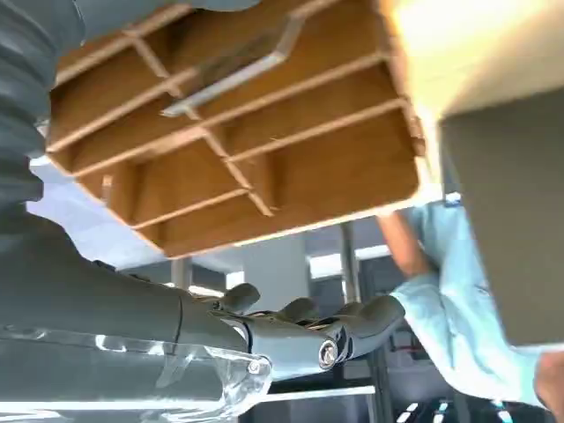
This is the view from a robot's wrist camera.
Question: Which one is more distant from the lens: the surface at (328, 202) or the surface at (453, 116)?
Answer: the surface at (453, 116)

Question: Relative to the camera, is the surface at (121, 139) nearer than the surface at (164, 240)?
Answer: yes

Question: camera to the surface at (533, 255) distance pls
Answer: about 23.3 cm

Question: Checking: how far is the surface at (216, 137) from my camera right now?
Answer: about 21.2 cm

